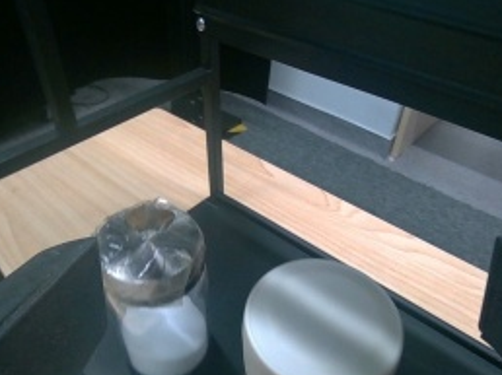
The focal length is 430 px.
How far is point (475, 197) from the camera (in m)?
1.510
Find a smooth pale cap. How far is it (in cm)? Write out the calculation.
Position in the image: (322, 319)
Opposite edges: (244, 345), (401, 345)
Size in the image = 401 − 244 = 157 px
True size ≈ 5.1 cm
Distance = focal length × true size ÷ size in the image = 430 × 5.1 ÷ 157 = 14.0 cm
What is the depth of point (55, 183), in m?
0.440
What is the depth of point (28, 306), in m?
0.066
